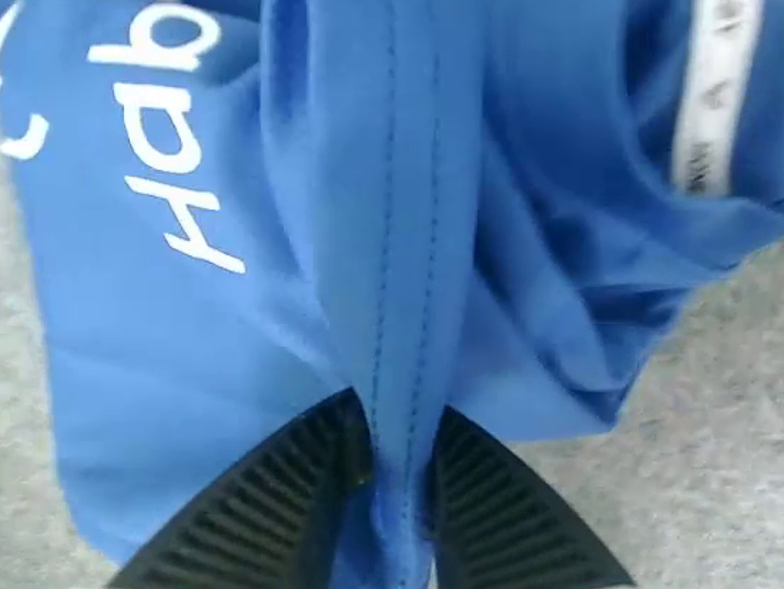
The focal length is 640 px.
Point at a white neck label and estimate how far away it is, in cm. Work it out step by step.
Position in the image: (726, 2)
Endpoints: (686, 82), (744, 90)
Apparent size = sqrt((744 - 686)**2 + (90 - 82)**2) = 59 px
Physical size ~ 1.2 cm
Distance from the camera = focal length * physical size / apparent size = 640 * 1.2 / 59 = 13.0 cm
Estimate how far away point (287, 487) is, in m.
0.099
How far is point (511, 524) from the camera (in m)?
0.093
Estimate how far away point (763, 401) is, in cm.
20.2
